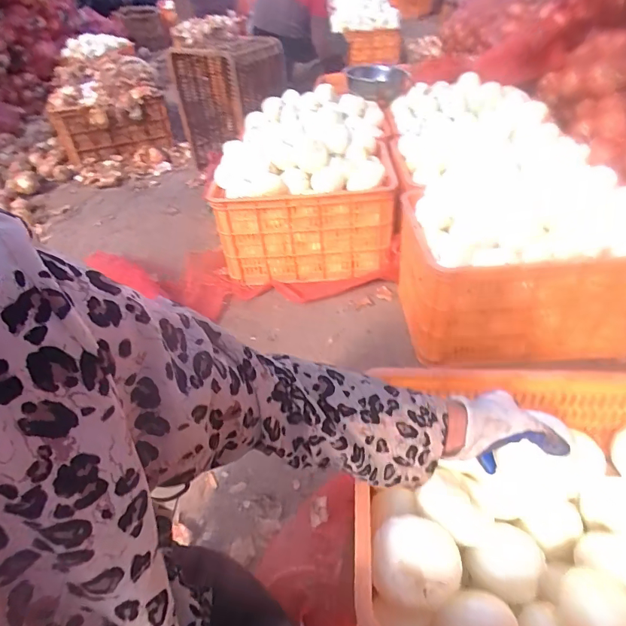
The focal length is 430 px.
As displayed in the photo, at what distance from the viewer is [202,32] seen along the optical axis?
7.759ft

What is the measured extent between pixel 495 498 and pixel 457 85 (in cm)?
125.6

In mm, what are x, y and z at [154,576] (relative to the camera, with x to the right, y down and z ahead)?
(-83, 138, 223)

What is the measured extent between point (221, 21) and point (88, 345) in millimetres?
2736

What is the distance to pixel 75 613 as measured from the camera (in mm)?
217

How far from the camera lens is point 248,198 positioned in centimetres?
109.0

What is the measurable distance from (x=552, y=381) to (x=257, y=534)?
1.855ft

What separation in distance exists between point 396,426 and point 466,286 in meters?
0.526

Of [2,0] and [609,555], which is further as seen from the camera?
[2,0]

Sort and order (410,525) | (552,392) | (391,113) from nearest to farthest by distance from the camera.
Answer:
(410,525), (552,392), (391,113)

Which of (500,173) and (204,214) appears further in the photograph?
(204,214)

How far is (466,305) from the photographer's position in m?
0.911

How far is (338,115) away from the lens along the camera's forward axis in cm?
140.8

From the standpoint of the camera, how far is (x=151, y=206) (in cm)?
171.9

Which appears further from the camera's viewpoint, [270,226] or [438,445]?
[270,226]

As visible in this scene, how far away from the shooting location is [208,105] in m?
1.843

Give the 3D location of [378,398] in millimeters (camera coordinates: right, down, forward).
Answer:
(65, 85, 423)

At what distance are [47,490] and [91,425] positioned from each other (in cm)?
2.9

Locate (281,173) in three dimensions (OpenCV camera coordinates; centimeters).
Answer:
(-8.4, -37.3, 113.9)

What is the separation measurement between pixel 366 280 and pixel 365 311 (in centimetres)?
10.9

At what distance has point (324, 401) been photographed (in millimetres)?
395

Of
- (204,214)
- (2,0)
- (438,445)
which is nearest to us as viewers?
(438,445)

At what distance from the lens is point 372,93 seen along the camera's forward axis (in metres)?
1.476
